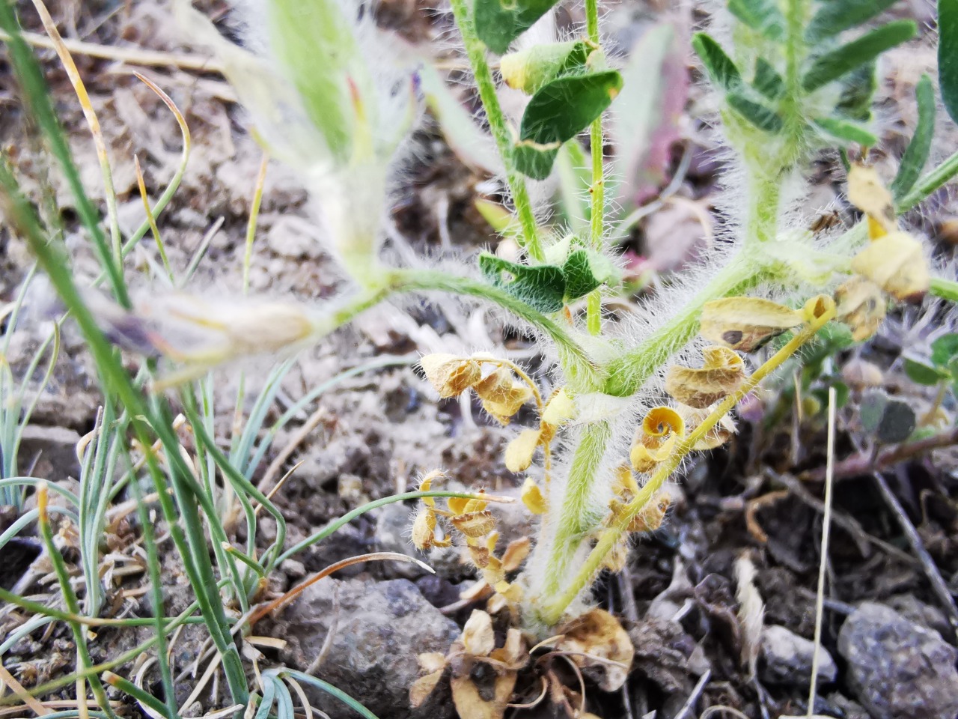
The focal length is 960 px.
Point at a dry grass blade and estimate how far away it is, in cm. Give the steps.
Pixel: (329, 571)
Opposite edges: (249, 617), (423, 562)
Size in the image = √((423 - 249)² + (617 - 562)²) = 182 px
Actual size ≈ 1.9 cm
Depth = focal length · actual size / size in the image = 960 · 1.9 / 182 = 10.0 cm
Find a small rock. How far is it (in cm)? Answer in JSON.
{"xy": [792, 659], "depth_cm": 10.7}
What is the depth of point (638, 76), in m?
0.137
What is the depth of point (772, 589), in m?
0.115
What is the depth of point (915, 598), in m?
0.114
